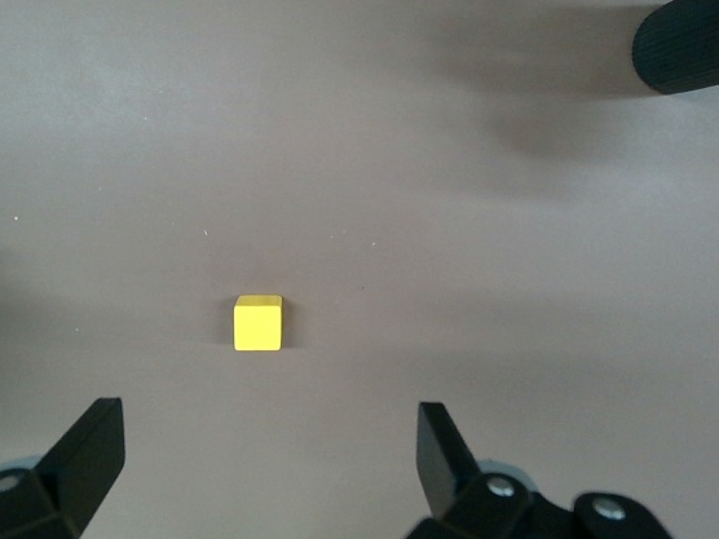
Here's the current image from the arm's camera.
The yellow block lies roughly 369 mm from the fingertips.
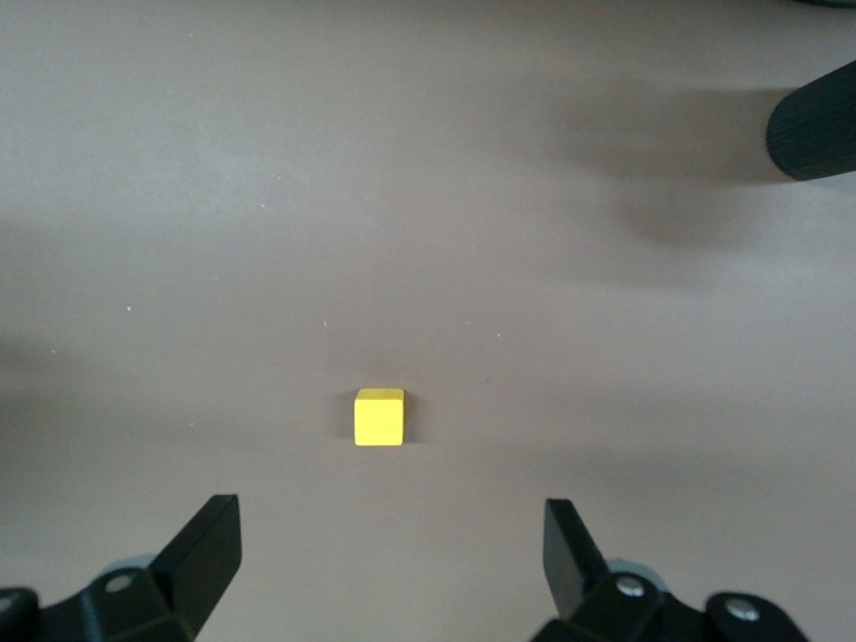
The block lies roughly 369 mm from the fingertips.
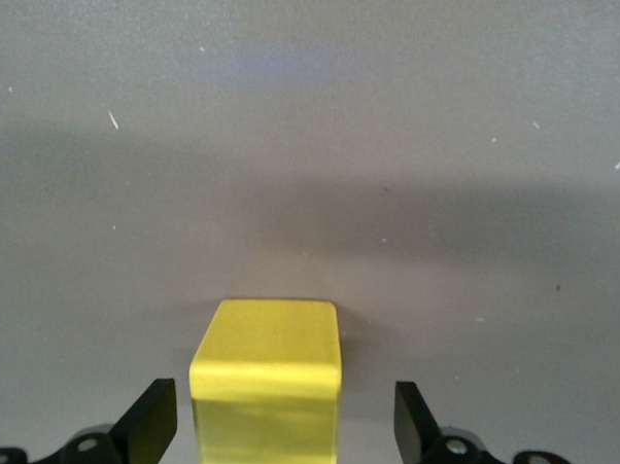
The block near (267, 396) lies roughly 42 mm from the fingertips.
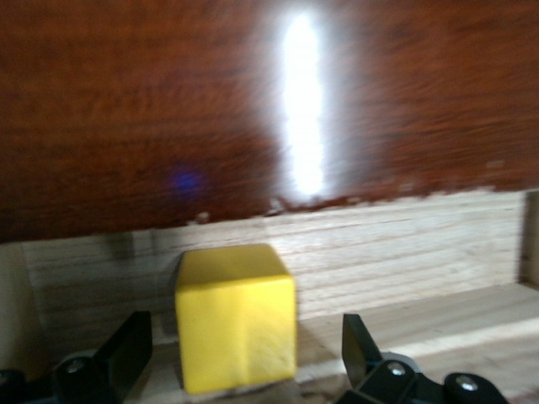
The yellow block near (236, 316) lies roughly 32 mm from the fingertips.
